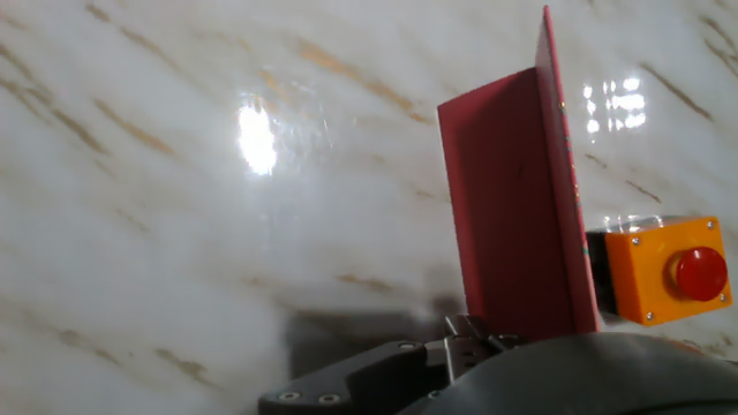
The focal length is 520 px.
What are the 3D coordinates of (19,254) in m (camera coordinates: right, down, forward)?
(-0.261, 0.033, 0.382)

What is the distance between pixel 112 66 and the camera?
1.292 feet

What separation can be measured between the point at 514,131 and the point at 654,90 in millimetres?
194

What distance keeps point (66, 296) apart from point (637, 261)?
1.399 feet

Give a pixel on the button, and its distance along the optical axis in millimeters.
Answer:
(698, 273), 382 millimeters

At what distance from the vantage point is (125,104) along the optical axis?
395 mm

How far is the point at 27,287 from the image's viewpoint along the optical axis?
38.3cm

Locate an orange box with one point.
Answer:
(657, 274)

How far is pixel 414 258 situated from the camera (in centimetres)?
43.2

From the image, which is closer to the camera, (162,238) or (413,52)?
(162,238)

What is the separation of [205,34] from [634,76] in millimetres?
367

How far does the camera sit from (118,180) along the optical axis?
1.293 ft

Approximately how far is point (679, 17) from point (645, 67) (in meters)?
0.059

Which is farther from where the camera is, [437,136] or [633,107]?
[633,107]

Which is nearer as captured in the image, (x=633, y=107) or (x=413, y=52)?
(x=413, y=52)

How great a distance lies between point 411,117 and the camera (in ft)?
1.418

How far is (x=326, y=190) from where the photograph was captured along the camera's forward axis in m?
0.420

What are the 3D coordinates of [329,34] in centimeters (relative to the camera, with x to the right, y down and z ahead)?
(-3.8, -14.2, 42.1)

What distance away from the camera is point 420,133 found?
434 millimetres
